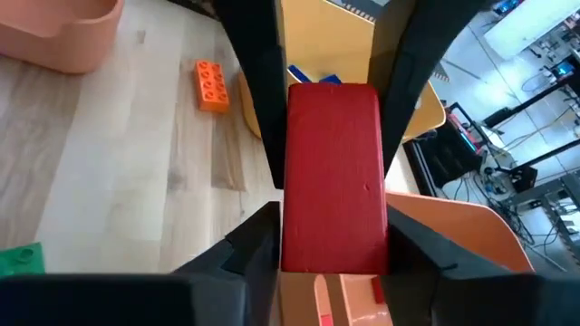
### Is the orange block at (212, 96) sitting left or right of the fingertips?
Left

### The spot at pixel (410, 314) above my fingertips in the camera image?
No

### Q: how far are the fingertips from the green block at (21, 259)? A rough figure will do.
Approx. 21 cm

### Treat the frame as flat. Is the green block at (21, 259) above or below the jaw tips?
Below

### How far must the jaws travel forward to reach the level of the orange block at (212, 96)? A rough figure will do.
Approx. 25 cm

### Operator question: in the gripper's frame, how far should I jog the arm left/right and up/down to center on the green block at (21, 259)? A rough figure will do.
19 cm left, 7 cm down

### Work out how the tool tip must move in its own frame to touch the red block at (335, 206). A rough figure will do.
0 cm right, 2 cm up, 2 cm back

